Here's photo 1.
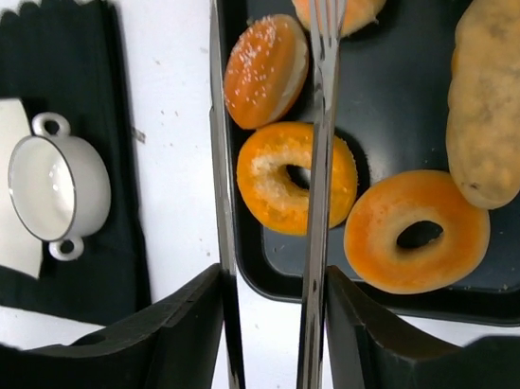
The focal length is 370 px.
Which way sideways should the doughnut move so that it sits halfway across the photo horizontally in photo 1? left
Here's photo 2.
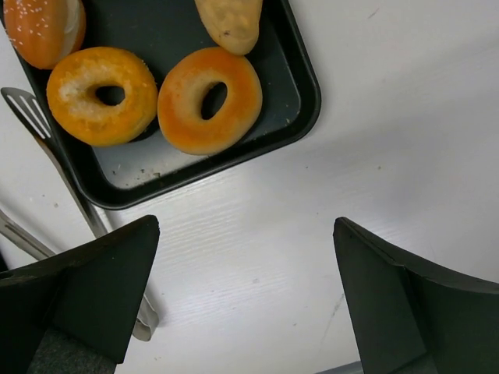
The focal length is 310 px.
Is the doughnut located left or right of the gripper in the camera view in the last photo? left
